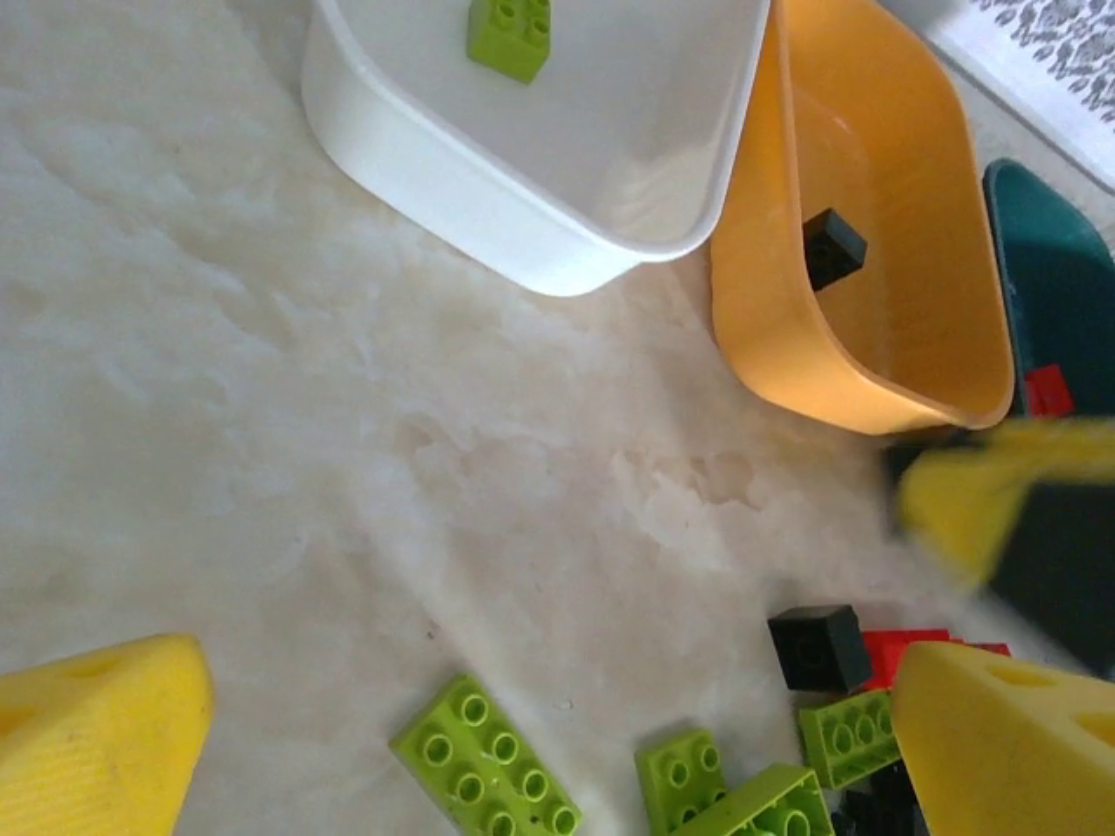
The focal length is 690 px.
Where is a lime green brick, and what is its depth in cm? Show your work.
Position in the image: (509, 30)
Opposite edges: (467, 41), (549, 41)
Apparent size = 549 - 467 = 82 px
Real size ≈ 3.5 cm
Distance from the camera = focal length · real size / apparent size = 690 · 3.5 / 82 = 29.5 cm
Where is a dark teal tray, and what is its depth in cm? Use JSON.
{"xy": [1054, 260], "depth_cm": 48.0}
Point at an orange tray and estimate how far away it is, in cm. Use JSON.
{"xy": [858, 131], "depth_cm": 43.8}
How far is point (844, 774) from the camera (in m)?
0.287
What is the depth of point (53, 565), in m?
0.180
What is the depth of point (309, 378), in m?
0.229
